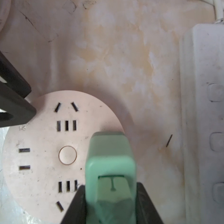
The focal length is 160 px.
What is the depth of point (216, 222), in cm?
14.2
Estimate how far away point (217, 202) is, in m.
0.142
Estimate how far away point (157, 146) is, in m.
0.168
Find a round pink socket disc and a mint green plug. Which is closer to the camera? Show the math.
Round pink socket disc: pixel (37, 163), depth ≈ 12.7 cm
Mint green plug: pixel (111, 163), depth ≈ 7.9 cm
Compare the depths: 7.9 < 12.7
Closer: mint green plug
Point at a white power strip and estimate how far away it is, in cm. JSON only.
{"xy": [200, 64], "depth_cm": 14.5}
